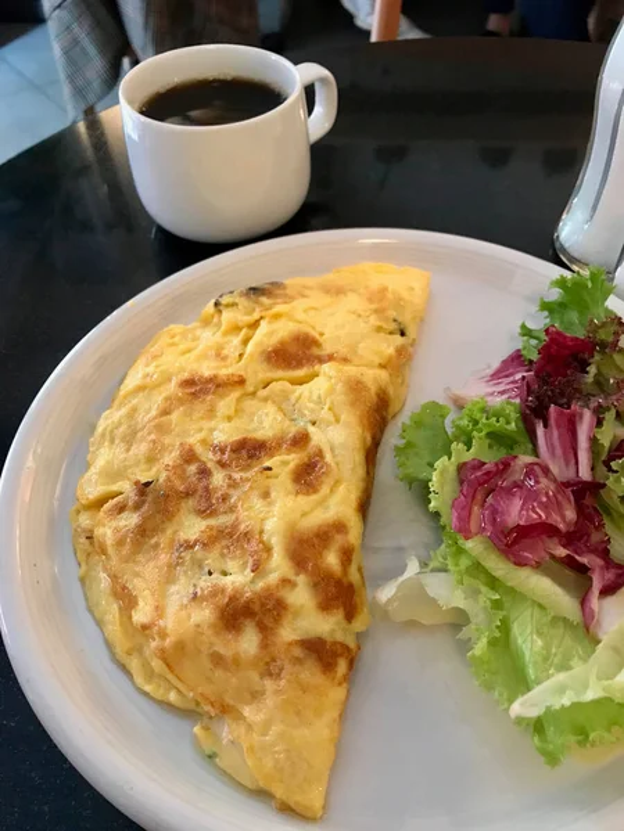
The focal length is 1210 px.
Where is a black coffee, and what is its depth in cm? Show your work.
Pixel: (212, 101)
Endpoints: (139, 110), (284, 96)
Span in pixels = √((284 - 139)² + (110 - 96)²) = 146 px
Real span ≈ 6.6 cm
Depth = focal length · real span / span in pixels = 1210 · 6.6 / 146 = 54.7 cm
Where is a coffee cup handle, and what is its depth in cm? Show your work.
Pixel: (322, 99)
Endpoints: (316, 64), (322, 137)
Span in pixels = √((322 - 316)² + (137 - 64)²) = 73 px
Real span ≈ 3.5 cm
Depth = focal length · real span / span in pixels = 1210 · 3.5 / 73 = 58.0 cm
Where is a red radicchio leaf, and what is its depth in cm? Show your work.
Pixel: (555, 377)
Endpoints: (527, 431), (577, 338)
Span in pixels = √((577 - 527)² + (431 - 338)²) = 106 px
Real span ≈ 4.1 cm
Depth = focal length · real span / span in pixels = 1210 · 4.1 / 106 = 46.8 cm
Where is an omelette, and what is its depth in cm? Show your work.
Pixel: (251, 513)
Endpoints: (214, 758), (289, 280)
Span in pixels = √((289 - 214)² + (758 - 280)²) = 484 px
Real span ≈ 17.8 cm
Depth = focal length · real span / span in pixels = 1210 · 17.8 / 484 = 44.5 cm
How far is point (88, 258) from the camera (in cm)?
58.2
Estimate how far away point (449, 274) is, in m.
0.547
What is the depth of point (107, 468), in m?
0.461
